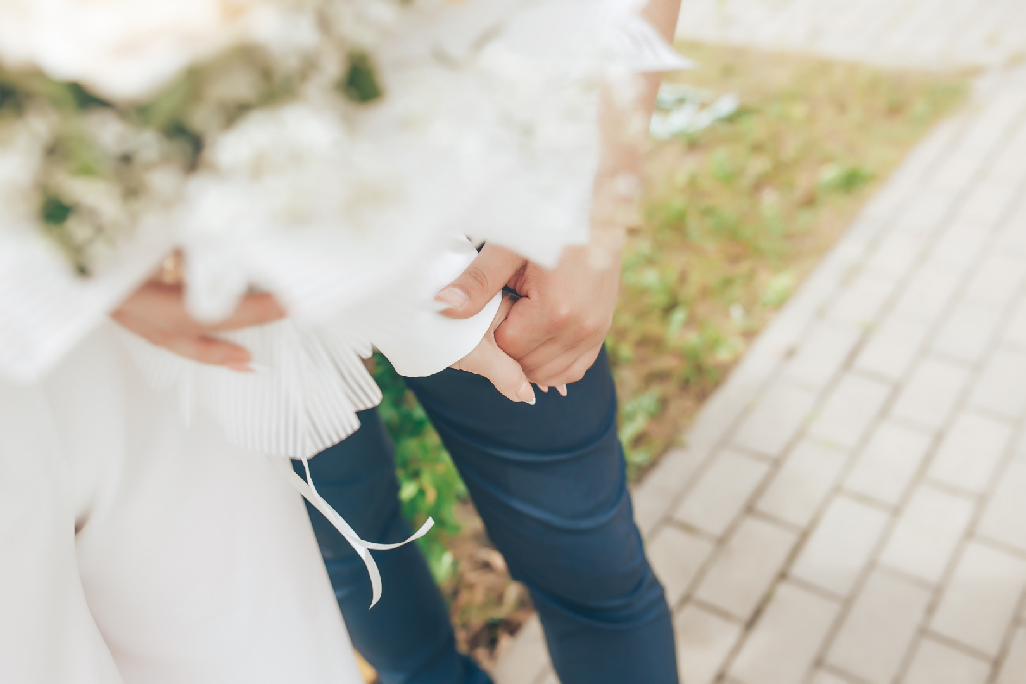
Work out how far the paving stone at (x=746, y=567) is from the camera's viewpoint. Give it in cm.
161.0 cm
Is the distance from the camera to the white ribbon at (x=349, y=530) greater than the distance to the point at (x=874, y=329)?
Nope
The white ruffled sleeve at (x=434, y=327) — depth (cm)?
90.4 cm
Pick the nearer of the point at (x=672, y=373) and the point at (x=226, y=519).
The point at (x=226, y=519)
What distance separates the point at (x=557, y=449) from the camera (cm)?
109.7 cm
